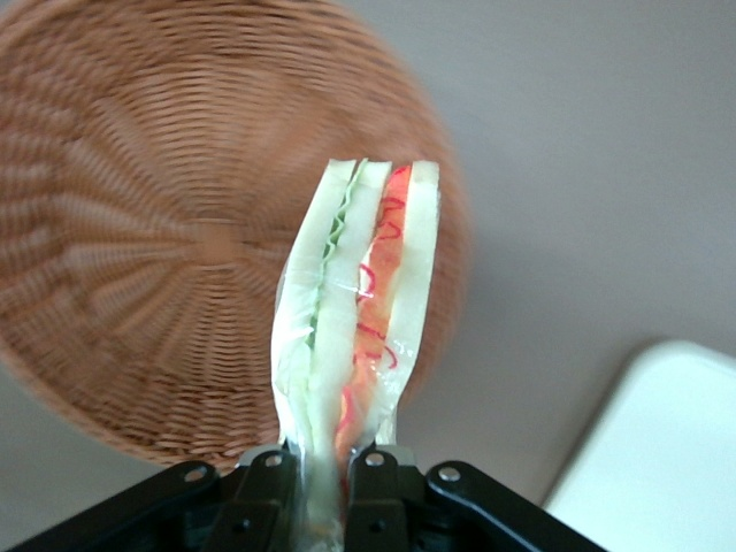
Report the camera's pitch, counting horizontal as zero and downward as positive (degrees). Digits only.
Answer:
75
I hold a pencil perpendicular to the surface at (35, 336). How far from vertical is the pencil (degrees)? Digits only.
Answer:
59
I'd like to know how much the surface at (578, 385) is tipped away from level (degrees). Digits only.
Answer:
0
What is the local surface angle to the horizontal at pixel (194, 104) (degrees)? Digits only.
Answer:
5
